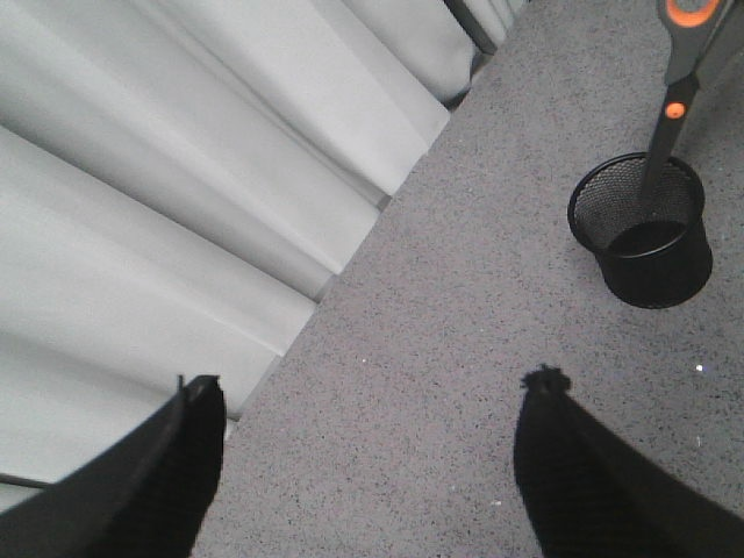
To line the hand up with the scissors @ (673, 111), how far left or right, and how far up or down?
right: 18.3 centimetres, then up: 3.2 centimetres

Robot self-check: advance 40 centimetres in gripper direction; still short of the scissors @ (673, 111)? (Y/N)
N

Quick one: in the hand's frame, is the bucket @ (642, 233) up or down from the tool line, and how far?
down: 8.3 centimetres

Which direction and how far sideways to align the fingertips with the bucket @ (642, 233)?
right: 23.6 centimetres

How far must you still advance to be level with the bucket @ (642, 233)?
37.0 centimetres

